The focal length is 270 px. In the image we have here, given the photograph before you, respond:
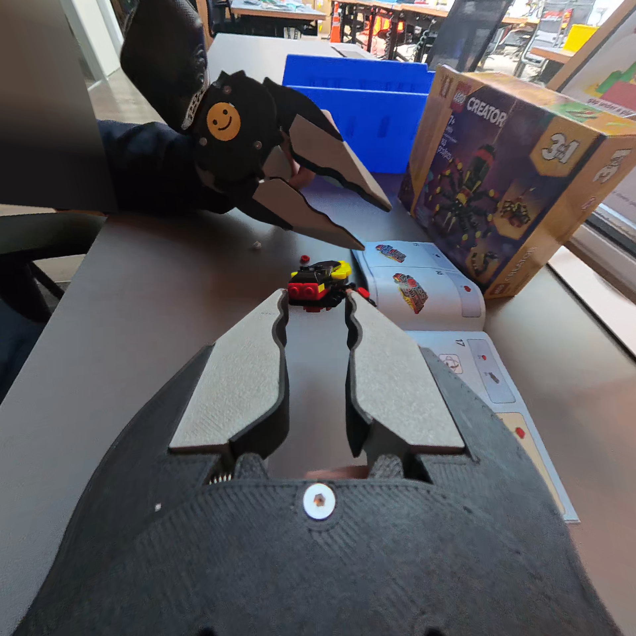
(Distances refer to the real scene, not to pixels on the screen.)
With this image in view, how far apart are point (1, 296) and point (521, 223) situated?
0.656m

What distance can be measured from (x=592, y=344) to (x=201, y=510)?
325mm

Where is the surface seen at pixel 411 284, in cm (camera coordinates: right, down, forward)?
(8.3, -3.0, 23.7)

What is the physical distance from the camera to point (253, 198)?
0.707ft

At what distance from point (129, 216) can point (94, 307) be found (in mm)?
142

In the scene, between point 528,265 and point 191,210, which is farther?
point 191,210

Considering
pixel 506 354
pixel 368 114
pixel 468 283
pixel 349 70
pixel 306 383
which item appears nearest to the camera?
pixel 306 383

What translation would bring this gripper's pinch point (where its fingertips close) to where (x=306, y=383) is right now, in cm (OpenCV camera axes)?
(-0.8, 6.3, 4.5)

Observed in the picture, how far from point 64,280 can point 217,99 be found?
139.8 centimetres

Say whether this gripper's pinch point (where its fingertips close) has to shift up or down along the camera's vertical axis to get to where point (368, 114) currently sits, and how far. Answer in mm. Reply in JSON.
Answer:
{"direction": "up", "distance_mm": 255}

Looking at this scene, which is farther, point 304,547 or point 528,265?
point 528,265

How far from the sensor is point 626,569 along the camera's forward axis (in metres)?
0.142

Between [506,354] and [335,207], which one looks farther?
[335,207]

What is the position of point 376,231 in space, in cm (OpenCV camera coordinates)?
(7.2, -10.6, 32.6)

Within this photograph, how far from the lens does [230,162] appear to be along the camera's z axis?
20.8 cm

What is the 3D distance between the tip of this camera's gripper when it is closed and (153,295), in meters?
0.172

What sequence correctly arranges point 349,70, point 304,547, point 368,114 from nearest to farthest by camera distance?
point 304,547 → point 368,114 → point 349,70

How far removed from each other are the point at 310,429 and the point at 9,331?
12.05 inches

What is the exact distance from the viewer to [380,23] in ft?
13.095

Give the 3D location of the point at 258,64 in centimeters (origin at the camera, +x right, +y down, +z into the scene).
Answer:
(-20.5, -87.6, 92.1)

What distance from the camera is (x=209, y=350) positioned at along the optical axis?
92 millimetres

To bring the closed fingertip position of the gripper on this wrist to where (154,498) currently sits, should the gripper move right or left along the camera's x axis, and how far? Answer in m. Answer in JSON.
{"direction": "left", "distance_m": 0.032}

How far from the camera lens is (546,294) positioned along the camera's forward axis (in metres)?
0.273

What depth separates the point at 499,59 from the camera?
4020 millimetres

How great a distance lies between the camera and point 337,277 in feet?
0.459

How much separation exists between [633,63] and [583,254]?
16.0cm

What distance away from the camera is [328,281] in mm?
137
